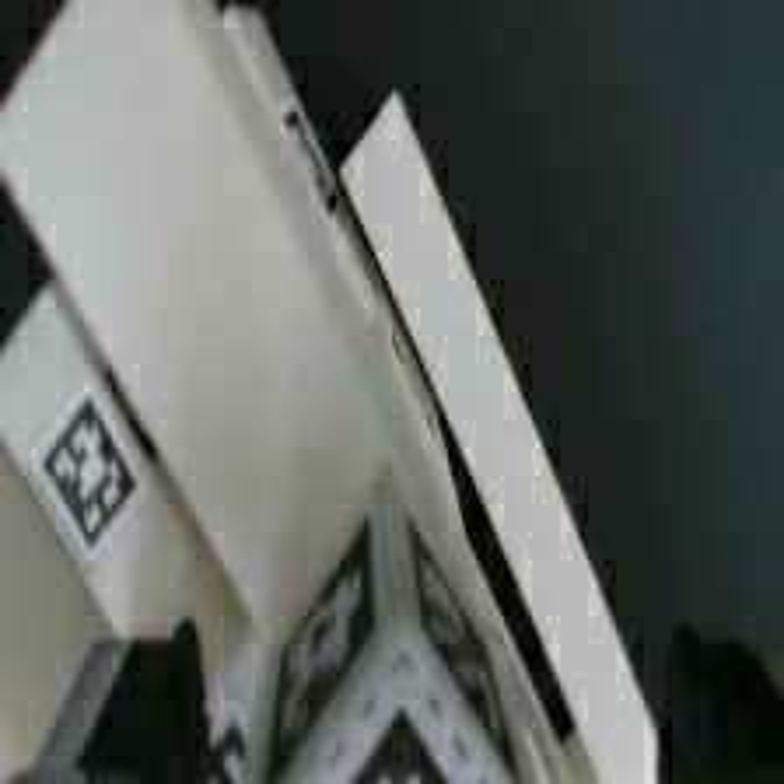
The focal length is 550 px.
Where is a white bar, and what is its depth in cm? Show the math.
Pixel: (393, 190)
Edges: (470, 462), (538, 434)
Apparent span = sqrt((538 - 470)^2 + (462 - 434)^2) = 74 px
True span ≈ 2.1 cm
Depth = focal length * true span / apparent span = 550 * 2.1 / 74 = 15.6 cm
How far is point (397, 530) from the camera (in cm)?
8.3
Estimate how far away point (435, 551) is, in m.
0.096
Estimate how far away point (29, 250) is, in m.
0.179
